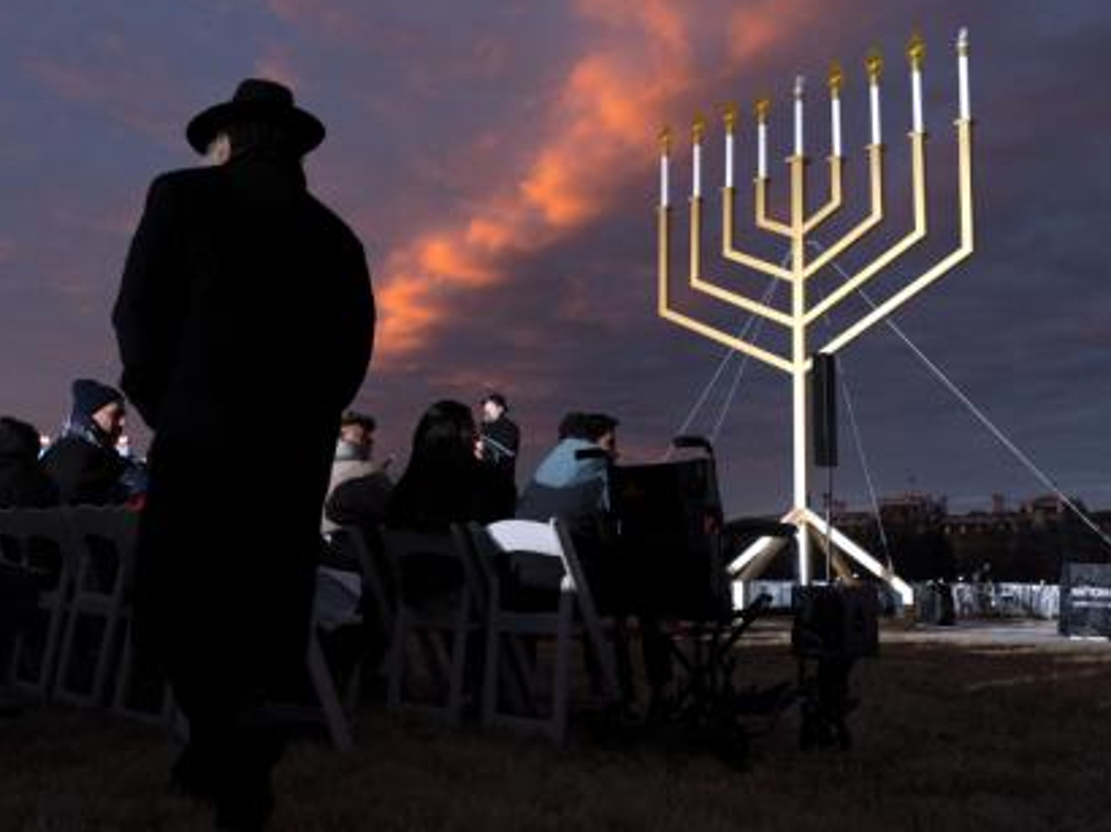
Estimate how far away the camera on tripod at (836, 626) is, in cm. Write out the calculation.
Edge pixels: (792, 627), (879, 627)
Actual span ≈ 26.4 cm
Span in the image = 879 - 792 = 87 px
Focal length ≈ 1330 px
Depth = focal length · actual span / span in the image = 1330 · 26.4 / 87 = 403.6 cm
